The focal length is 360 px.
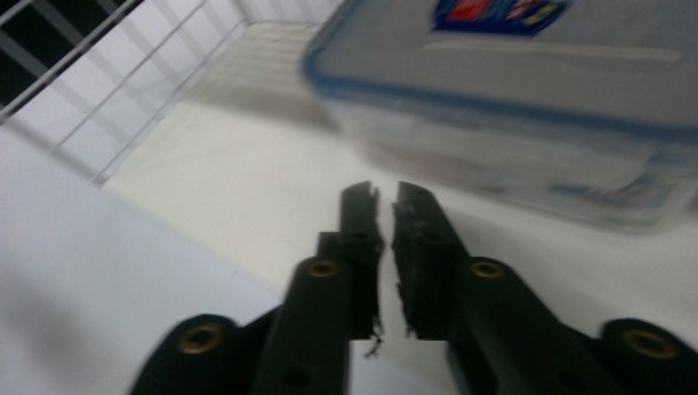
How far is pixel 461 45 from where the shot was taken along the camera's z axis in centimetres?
10.3

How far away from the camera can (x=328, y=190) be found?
6.22 inches

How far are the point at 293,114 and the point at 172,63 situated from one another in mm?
123

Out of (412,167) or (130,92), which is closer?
(412,167)

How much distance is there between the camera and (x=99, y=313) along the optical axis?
0.183m

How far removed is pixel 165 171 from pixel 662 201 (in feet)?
0.713

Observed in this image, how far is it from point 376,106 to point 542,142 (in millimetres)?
46

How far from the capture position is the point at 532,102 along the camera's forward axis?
85 mm

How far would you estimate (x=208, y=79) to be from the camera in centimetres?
24.2

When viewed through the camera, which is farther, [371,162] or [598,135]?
[371,162]

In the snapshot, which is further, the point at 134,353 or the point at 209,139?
the point at 209,139

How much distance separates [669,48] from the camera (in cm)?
8.1

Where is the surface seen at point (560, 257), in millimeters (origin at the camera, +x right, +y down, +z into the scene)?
(68, 19, 113)

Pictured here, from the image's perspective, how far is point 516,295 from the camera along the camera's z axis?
0.063 metres

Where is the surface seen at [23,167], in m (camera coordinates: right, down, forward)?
(-0.268, -0.025, 0.294)

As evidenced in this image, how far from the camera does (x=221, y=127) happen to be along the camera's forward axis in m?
0.208

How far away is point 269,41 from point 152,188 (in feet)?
0.405

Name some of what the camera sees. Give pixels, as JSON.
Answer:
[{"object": "clear plastic container", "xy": [525, 106]}]
